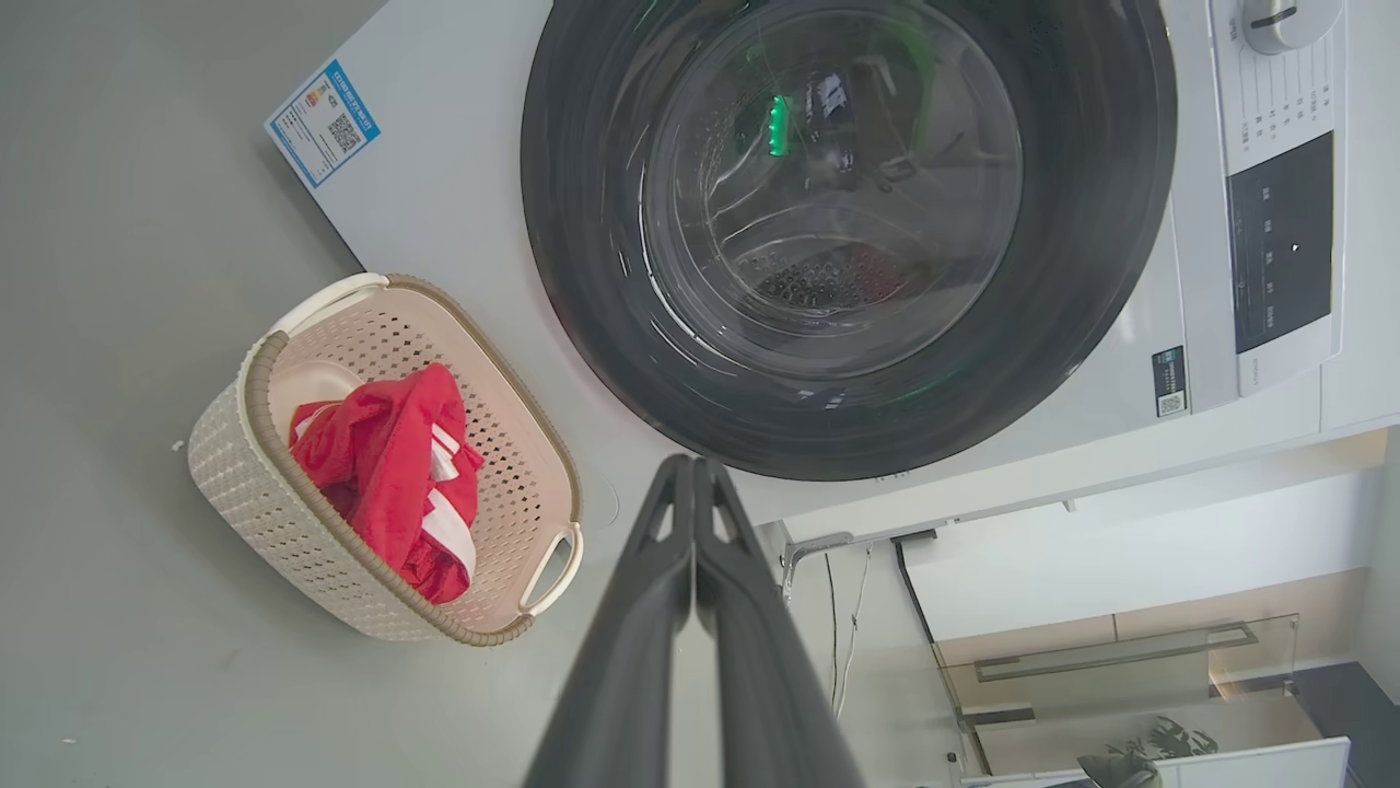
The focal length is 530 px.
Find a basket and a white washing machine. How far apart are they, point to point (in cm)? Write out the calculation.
Basket: pixel (376, 326), depth ≈ 45.4 cm
White washing machine: pixel (858, 244), depth ≈ 46.9 cm
Gap across the image ≈ 42.5 cm
Depth gap = 46.9 - 45.4 = 1.5 cm
Straight-line distance = √(gap across the image² + depth gap²) = √(42.5² + 1.5²) = 42.5 cm
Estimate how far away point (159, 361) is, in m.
0.383
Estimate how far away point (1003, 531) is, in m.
3.283
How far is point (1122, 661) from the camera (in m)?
3.505
